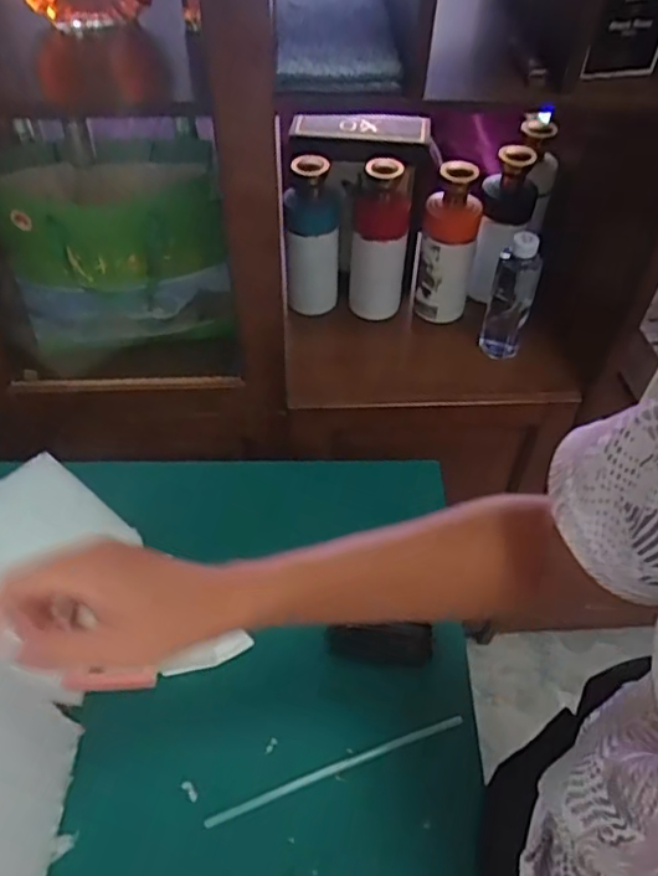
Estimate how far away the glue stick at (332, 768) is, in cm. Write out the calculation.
Edge pixels: (203, 825), (462, 716)
Actual span ≈ 27.9 cm
Apparent span = √((462 − 203)² + (825 − 716)²) = 281 px
Focal length ≈ 700 px
Depth = focal length × actual span ÷ apparent span = 700 × 27.9 ÷ 281 = 69.5 cm
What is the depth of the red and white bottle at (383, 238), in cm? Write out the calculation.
Edge pixels: (385, 157), (374, 321)
Actual span ≈ 23.2 cm
Apparent span = √((385 − 374)² + (321 − 157)²) = 164 px
Depth = focal length × actual span ÷ apparent span = 700 × 23.2 ÷ 164 = 99.0 cm
